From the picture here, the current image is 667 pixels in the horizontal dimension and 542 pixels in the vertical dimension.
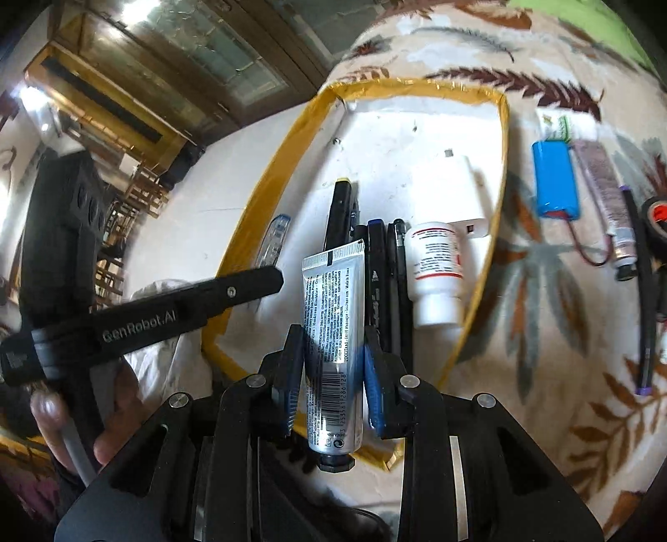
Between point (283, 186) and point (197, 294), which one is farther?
point (283, 186)

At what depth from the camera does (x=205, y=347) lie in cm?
19.4

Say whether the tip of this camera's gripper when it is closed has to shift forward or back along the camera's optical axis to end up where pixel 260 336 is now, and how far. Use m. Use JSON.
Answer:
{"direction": "forward", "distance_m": 0.088}

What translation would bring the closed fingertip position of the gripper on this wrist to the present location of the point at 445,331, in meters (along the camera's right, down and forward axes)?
(0.071, 0.000, 0.018)

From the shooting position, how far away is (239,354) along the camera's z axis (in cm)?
21.2

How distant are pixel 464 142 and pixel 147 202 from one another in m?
3.269

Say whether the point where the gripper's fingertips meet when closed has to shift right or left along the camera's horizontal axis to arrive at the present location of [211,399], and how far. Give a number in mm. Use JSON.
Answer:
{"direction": "left", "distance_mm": 41}

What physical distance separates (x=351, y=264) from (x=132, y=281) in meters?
2.960

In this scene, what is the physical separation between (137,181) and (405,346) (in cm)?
321.2

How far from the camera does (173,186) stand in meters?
2.370

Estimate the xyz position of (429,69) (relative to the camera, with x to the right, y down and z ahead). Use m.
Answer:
(0.124, -0.257, 0.230)

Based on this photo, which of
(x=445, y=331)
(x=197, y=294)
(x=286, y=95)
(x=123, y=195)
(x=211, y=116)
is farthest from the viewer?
(x=123, y=195)

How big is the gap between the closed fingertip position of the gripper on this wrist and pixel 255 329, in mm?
117

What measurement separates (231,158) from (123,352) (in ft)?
6.231

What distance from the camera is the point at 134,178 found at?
2141 millimetres

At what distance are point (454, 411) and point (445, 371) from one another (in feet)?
0.180

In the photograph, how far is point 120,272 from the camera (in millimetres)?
2684

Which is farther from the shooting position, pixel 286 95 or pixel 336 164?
pixel 286 95

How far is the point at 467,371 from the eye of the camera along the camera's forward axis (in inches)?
5.28

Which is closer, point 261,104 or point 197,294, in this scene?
point 197,294

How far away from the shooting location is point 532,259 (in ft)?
0.432

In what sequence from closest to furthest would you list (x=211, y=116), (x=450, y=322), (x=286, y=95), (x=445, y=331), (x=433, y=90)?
(x=450, y=322) < (x=445, y=331) < (x=433, y=90) < (x=286, y=95) < (x=211, y=116)

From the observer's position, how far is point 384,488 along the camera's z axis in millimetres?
126

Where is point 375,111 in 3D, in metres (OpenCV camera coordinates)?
(0.049, -0.177, 0.239)

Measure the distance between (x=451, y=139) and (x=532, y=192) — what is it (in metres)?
0.088

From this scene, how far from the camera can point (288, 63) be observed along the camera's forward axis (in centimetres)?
107.3

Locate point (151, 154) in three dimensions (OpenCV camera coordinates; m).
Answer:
(-1.877, -1.247, 2.000)
